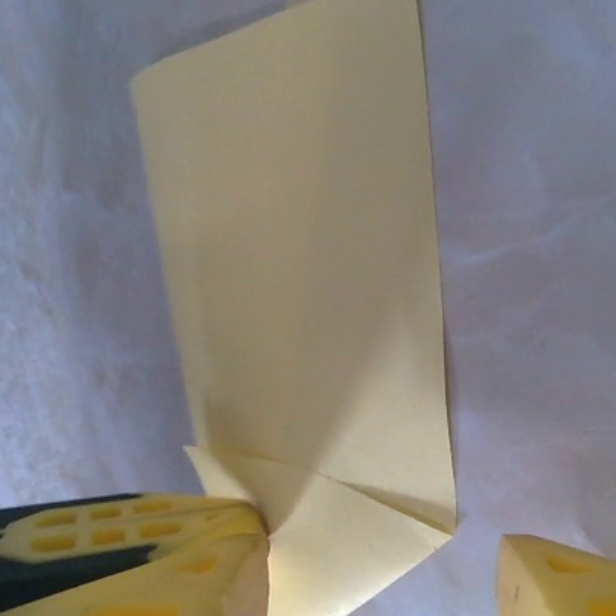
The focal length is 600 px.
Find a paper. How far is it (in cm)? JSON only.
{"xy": [286, 129], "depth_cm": 12.9}
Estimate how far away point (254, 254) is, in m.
0.149
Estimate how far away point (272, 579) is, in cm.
17.1
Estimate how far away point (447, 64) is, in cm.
9.7
